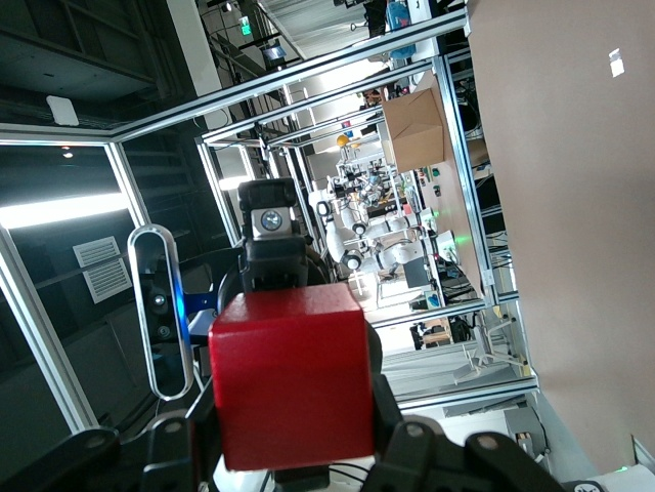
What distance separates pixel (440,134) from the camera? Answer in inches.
About 77.7 in from the camera.
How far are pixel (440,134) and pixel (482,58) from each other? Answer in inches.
roughly 38.1 in
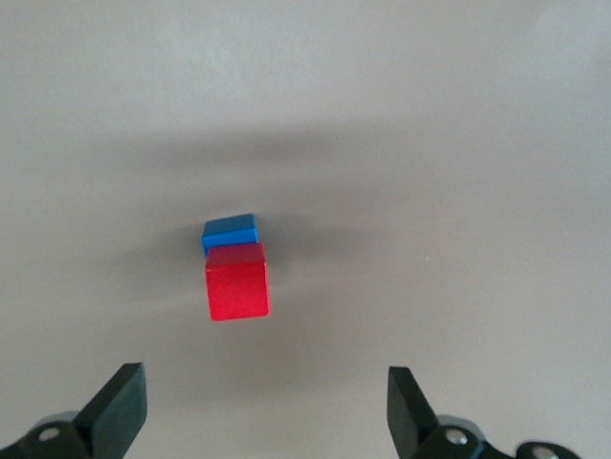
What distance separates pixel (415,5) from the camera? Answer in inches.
About 14.8 in from the camera.
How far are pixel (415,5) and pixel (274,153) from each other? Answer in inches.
roughly 7.4 in
